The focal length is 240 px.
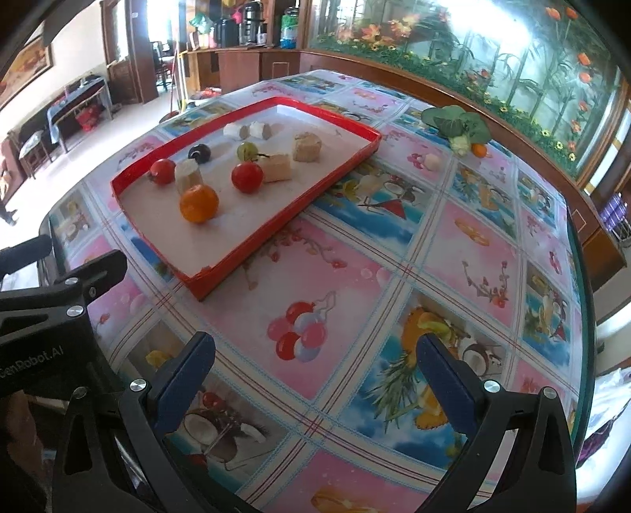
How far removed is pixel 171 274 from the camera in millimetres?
176

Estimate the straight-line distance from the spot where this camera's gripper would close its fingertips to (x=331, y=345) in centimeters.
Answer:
4.0

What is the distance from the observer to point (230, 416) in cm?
12.5

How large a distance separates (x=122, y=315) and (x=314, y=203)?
0.206m

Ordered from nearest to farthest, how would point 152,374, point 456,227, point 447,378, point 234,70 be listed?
point 447,378
point 152,374
point 456,227
point 234,70

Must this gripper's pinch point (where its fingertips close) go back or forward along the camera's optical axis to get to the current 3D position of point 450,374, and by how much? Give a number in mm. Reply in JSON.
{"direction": "back", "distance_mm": 58}

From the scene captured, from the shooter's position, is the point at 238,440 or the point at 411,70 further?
the point at 411,70

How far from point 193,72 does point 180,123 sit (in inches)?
76.62

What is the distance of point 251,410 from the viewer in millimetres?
129

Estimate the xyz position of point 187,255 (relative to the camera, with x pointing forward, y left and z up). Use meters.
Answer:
(0.185, 0.107, 0.007)

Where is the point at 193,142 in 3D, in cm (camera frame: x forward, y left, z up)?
(26.8, 16.1, 16.2)

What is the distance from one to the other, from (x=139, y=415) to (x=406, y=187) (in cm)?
30.8

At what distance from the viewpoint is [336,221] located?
0.225 metres

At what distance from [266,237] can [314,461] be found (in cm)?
16.5

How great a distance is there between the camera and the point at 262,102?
1.038 feet

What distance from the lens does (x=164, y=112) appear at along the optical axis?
2009mm

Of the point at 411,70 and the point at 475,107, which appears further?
the point at 411,70

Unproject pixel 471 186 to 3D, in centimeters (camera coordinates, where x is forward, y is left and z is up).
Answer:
(30.0, -24.0, 11.8)

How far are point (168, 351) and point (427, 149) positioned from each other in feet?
1.416

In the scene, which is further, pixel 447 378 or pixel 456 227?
pixel 456 227

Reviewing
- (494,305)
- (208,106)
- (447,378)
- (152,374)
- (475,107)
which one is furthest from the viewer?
(475,107)

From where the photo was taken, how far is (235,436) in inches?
4.61

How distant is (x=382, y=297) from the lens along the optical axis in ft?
0.611

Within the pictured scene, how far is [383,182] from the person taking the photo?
10.52 inches

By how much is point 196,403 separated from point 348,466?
4.14 inches

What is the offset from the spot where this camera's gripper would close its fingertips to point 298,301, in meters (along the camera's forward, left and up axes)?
(0.048, 0.012, 0.008)

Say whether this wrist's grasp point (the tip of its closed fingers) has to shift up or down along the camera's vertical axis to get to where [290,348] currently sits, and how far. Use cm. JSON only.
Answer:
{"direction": "down", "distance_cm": 2.1}
